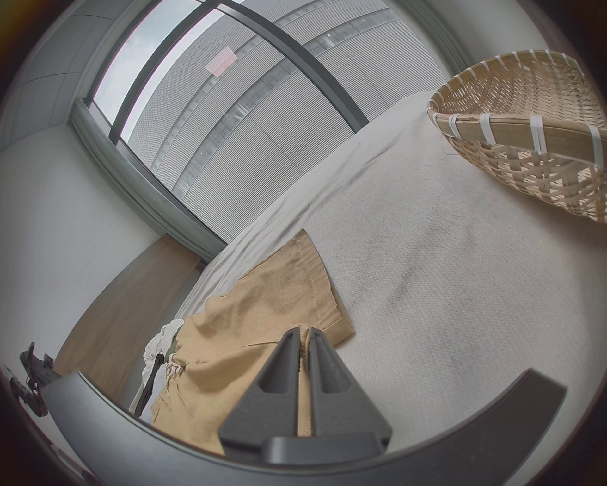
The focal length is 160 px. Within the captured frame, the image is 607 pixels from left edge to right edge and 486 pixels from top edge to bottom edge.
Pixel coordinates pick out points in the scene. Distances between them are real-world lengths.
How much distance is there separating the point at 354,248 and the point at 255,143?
1151 mm

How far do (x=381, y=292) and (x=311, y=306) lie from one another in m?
0.068

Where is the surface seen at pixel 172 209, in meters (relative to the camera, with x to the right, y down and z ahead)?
(-1.015, -0.268, 1.058)

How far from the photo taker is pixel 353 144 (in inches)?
24.00

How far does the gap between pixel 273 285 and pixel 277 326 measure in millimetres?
76

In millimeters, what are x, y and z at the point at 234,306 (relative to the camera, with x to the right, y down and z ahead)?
(-116, 105, 253)

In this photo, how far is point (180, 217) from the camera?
3.604 feet

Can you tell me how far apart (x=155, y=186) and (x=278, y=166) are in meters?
1.048

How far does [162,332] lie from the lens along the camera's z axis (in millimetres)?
469

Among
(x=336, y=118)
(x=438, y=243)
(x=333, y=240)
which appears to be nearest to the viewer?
(x=438, y=243)

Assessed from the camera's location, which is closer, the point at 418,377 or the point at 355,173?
the point at 418,377

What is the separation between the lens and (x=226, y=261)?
0.796 metres

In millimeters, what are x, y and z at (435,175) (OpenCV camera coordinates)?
(157, -81, 152)

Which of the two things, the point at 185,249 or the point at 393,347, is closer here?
the point at 393,347

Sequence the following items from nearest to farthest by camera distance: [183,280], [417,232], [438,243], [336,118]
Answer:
[438,243], [417,232], [336,118], [183,280]

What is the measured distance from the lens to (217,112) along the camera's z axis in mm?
869

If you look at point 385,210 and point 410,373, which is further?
point 385,210

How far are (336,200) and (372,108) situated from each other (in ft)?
3.547

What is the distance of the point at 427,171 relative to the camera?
16.7 cm

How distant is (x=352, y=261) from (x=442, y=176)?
14.5cm

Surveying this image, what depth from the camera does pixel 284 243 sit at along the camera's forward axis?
13.66 inches

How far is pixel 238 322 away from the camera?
0.766 feet

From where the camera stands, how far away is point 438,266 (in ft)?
0.313
